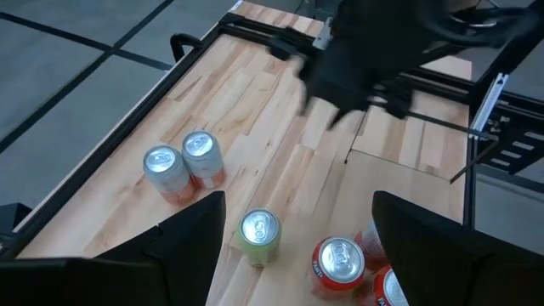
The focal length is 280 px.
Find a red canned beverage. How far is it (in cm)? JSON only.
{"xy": [337, 257], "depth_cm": 33.1}
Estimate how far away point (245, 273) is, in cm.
46.6
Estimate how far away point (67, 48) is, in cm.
203.3
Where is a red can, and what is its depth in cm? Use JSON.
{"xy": [367, 238], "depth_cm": 40.7}
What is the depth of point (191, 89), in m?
0.71
